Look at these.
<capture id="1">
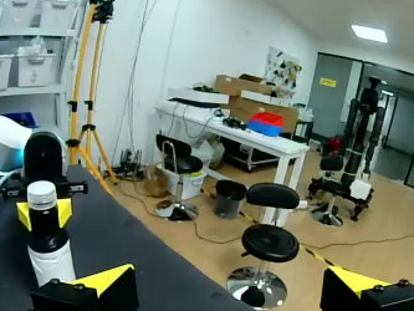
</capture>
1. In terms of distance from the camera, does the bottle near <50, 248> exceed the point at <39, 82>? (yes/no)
No
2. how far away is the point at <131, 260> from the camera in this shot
~0.47 m
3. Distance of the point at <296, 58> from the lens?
~4.39 m
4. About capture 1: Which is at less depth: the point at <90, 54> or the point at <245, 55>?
The point at <90, 54>
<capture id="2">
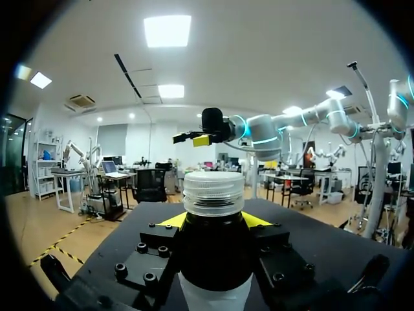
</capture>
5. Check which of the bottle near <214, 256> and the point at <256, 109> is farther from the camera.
The point at <256, 109>
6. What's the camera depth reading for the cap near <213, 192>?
~0.08 m
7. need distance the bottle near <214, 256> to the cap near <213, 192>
~0.04 m
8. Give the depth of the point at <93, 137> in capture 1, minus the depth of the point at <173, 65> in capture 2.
0.84 m
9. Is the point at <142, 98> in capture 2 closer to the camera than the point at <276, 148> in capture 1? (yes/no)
No
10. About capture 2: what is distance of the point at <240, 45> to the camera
~1.20 m
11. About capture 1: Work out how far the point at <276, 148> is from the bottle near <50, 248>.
~1.66 m
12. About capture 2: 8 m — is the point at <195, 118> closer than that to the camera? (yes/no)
Yes
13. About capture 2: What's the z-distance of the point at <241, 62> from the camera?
~1.53 m
